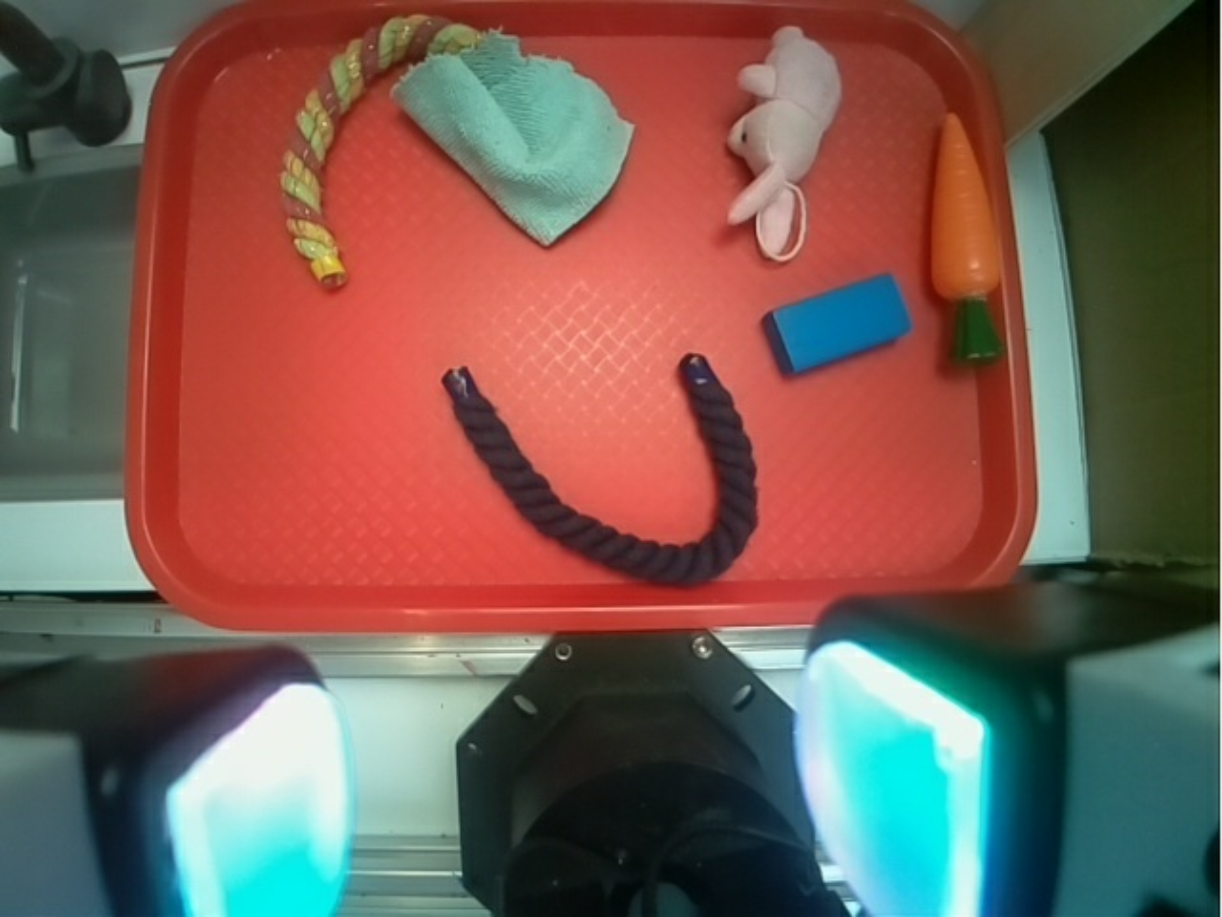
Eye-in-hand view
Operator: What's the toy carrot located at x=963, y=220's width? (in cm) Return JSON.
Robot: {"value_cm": 2.9}
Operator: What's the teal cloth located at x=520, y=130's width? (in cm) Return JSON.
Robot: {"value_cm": 6.5}
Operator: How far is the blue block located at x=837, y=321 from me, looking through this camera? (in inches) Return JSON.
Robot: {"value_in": 11.1}
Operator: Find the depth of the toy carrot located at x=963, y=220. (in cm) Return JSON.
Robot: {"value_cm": 28.0}
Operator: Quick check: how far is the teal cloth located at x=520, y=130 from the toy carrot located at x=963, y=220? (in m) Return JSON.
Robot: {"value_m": 0.207}
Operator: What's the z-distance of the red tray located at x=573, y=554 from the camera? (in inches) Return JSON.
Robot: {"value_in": 11.2}
